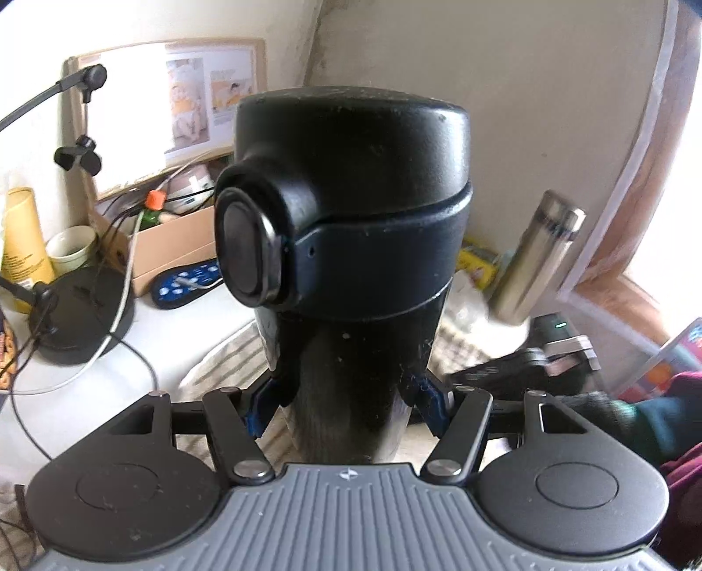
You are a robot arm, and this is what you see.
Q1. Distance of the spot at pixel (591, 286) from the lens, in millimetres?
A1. It's roughly 532 mm from the lens.

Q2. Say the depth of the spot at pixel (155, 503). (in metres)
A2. 0.044 m.

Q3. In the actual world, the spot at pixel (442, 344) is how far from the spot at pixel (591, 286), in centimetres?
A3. ~37.9 cm

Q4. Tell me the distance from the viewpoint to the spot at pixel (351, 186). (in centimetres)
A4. That's 5.9 cm.

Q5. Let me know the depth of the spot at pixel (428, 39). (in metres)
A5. Roughly 0.496 m.

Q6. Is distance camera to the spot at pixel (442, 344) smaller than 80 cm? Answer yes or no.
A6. Yes

